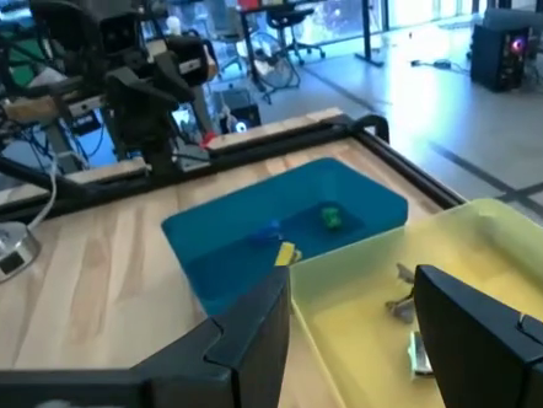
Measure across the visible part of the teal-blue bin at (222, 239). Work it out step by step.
Actual size ≈ 26.8 cm
Edge pixels: (184, 270), (369, 180)
Apparent size = √((369 - 184)² + (270 - 180)²) = 206 px
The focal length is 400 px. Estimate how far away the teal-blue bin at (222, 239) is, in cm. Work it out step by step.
Depth = focal length × actual size / apparent size = 400 × 26.8 / 206 = 52.0 cm
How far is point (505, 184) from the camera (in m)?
2.180
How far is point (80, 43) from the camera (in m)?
0.435
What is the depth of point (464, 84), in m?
3.633
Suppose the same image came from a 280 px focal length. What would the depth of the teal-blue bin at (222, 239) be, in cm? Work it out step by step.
Depth = focal length × actual size / apparent size = 280 × 26.8 / 206 = 36.4 cm
